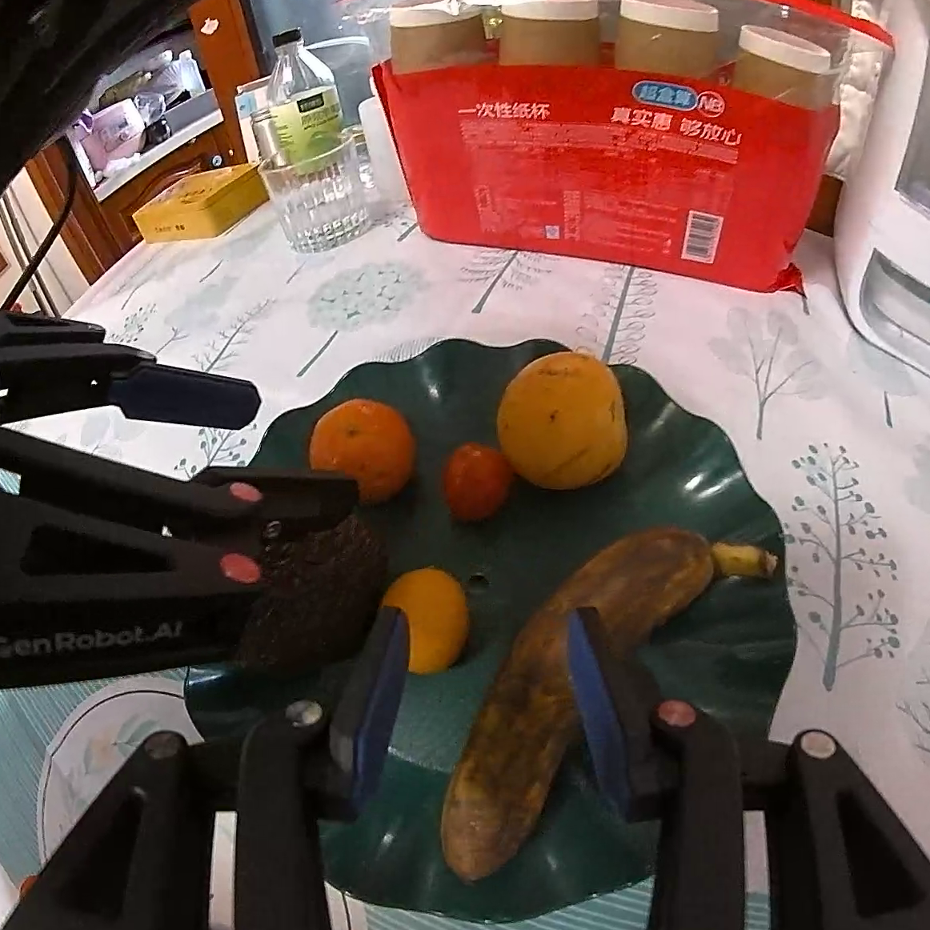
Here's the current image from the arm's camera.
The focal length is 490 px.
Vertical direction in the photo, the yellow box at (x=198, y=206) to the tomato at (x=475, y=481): down.
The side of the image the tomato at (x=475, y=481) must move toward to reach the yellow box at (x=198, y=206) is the left.
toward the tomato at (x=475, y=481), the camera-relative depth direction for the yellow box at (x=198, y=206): closer
